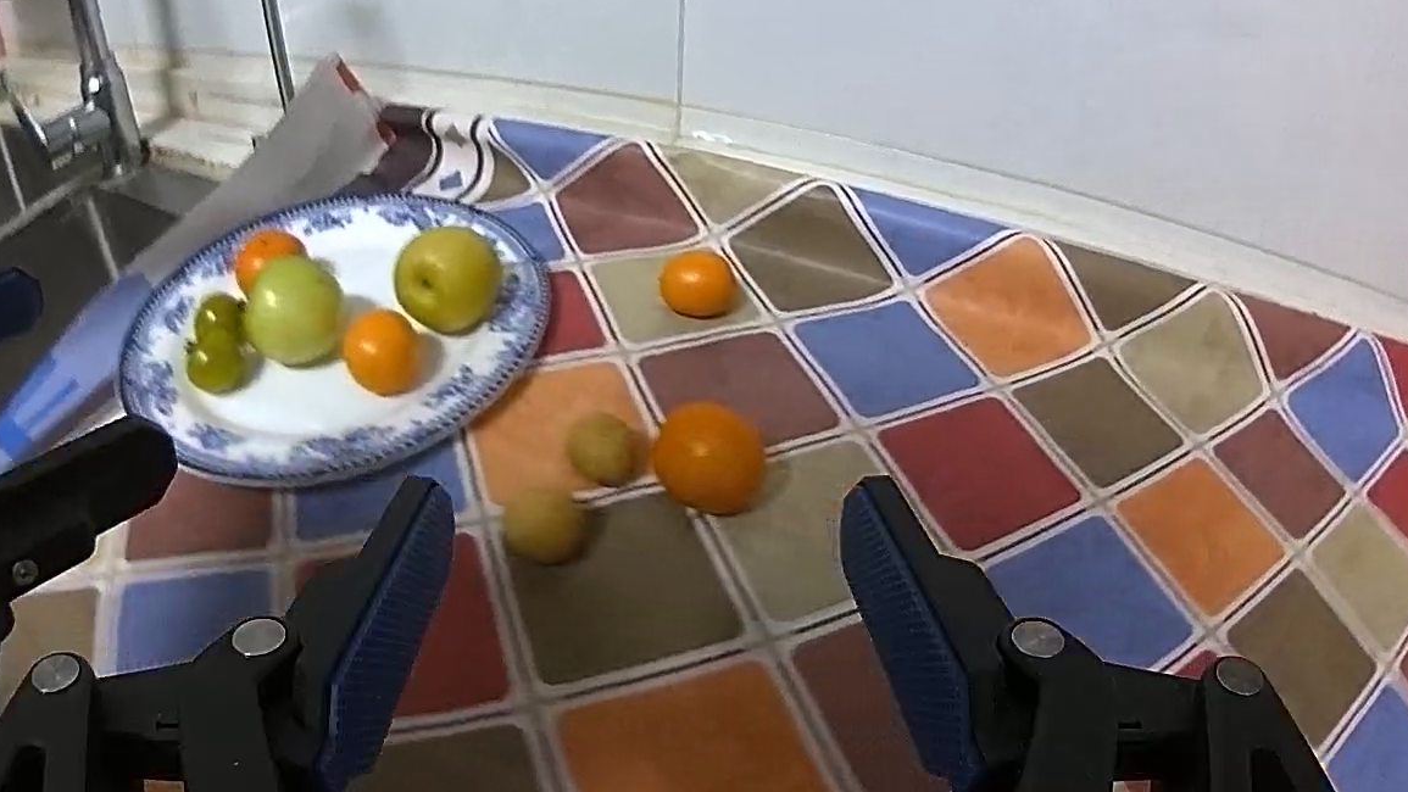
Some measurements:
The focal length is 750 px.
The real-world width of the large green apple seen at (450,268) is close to 4.8 cm.
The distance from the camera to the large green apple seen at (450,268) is 32.2 cm.
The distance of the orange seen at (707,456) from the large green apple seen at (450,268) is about 14.5 cm.
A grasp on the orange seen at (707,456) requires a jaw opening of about 3.9 cm.
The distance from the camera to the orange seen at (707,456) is 24.7 cm.
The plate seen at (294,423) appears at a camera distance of 29.1 cm.
